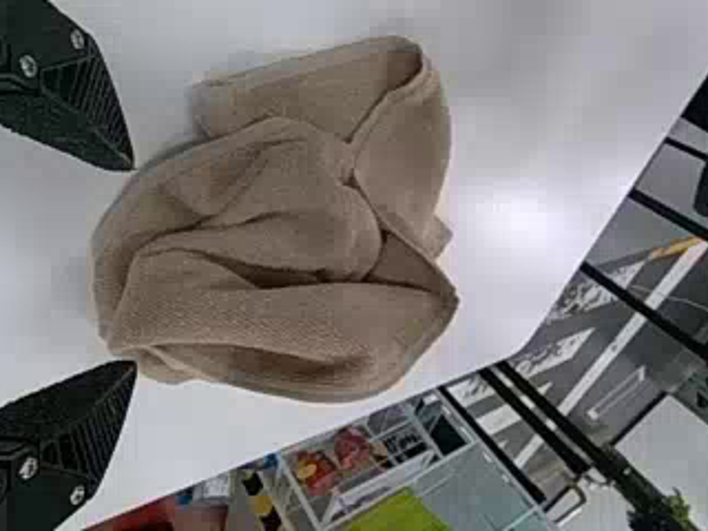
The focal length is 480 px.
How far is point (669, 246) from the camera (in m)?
3.79
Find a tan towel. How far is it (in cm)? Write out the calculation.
Pixel: (277, 293)
Opposite edges: (265, 68), (281, 395)
Size in pixels = √((281 - 265)² + (395 - 68)²) = 327 px
True size ≈ 18.0 cm
Distance = focal length · true size / size in pixels = 480 · 18.0 / 327 = 26.4 cm
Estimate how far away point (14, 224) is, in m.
0.26
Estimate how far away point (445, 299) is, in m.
0.31
